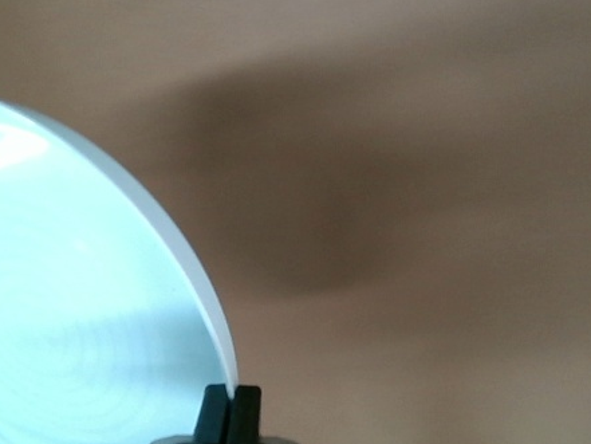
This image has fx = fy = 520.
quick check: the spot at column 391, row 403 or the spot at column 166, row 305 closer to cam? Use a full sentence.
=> Of the spot at column 391, row 403 and the spot at column 166, row 305, the shallower in depth is the spot at column 166, row 305.
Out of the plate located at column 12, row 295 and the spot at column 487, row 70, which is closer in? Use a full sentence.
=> Comparing the plate located at column 12, row 295 and the spot at column 487, row 70, the smaller distance from the camera belongs to the plate located at column 12, row 295.
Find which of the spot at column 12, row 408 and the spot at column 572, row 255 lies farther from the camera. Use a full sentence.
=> Of the spot at column 12, row 408 and the spot at column 572, row 255, the one sitting further away is the spot at column 572, row 255.
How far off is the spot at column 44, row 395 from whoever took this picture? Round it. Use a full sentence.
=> The range from the camera to the spot at column 44, row 395 is 0.20 meters.
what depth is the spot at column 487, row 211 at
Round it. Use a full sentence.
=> In camera coordinates, the spot at column 487, row 211 has a depth of 0.41 meters.
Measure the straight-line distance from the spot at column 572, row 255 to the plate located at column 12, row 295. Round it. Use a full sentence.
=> The 3D distance between the spot at column 572, row 255 and the plate located at column 12, row 295 comes to 0.39 meters.
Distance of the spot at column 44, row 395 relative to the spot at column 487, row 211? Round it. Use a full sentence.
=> Taking depth into account, the spot at column 487, row 211 and the spot at column 44, row 395 are 0.33 meters apart.
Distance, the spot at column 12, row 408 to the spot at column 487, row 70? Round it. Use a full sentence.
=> The estimated distance from the spot at column 487, row 70 to the spot at column 12, row 408 is 0.35 meters.
